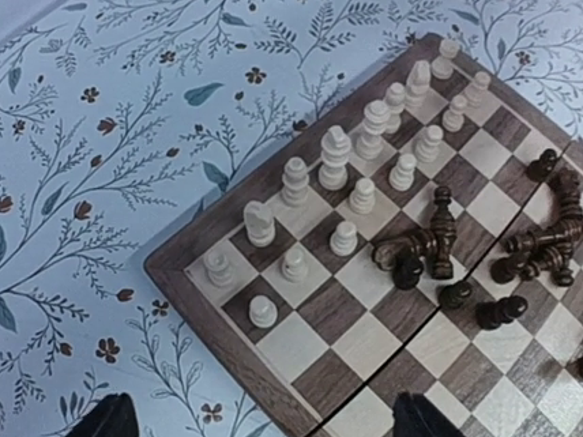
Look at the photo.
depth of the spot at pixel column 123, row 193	322mm
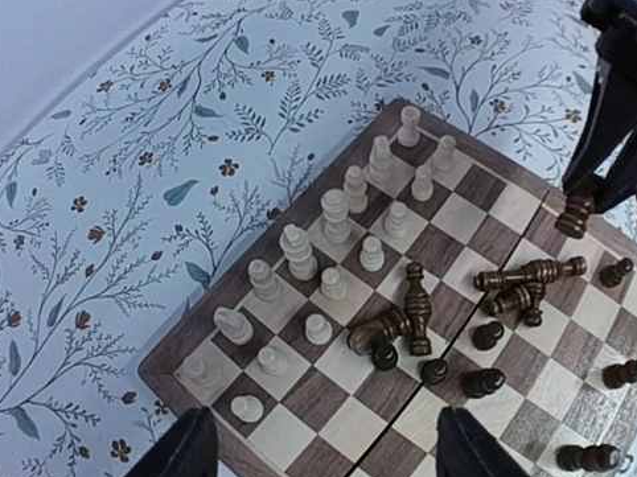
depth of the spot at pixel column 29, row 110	428mm
